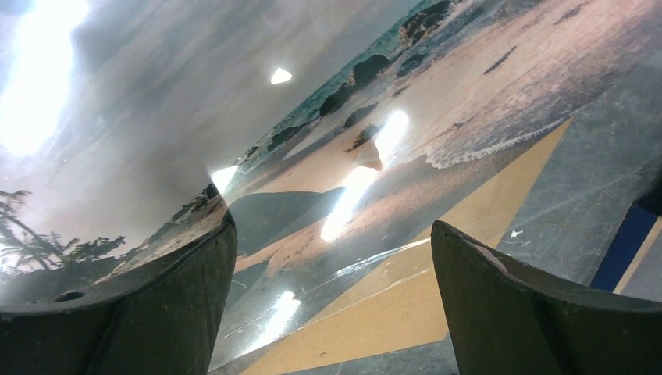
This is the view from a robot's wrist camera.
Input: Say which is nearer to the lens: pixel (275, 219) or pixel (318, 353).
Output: pixel (275, 219)
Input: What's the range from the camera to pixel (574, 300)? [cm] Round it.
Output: 7cm
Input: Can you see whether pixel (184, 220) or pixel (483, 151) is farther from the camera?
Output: pixel (483, 151)
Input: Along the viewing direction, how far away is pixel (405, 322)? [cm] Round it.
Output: 25cm
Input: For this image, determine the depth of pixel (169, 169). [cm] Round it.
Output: 13cm
